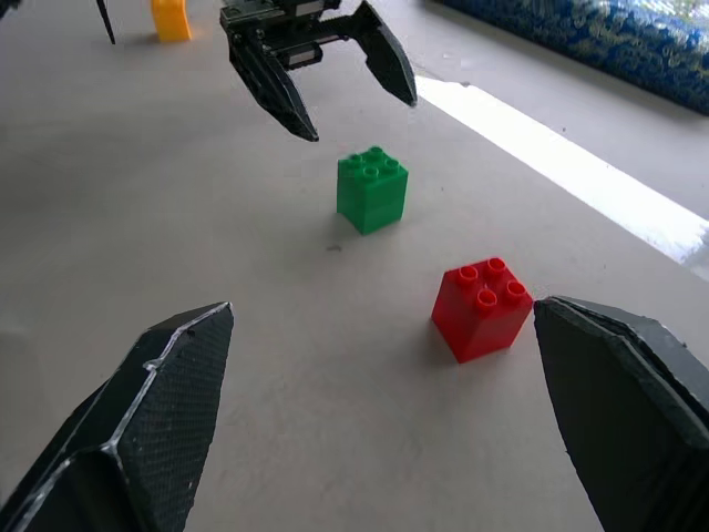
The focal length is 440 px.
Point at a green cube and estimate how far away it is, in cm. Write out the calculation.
Position in the image: (372, 180)
Edge pixels: (370, 232), (374, 148)
Size in the image = √((374 - 370)² + (232 - 148)²) = 84 px
Actual size ≈ 5.0 cm
Distance from the camera = focal length × actual size / size in the image = 440 × 5.0 / 84 = 26.2 cm
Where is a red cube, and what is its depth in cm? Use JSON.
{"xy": [483, 305], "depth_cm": 19.0}
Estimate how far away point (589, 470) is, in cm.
7.7
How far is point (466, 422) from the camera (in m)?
0.190
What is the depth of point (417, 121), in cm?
36.7
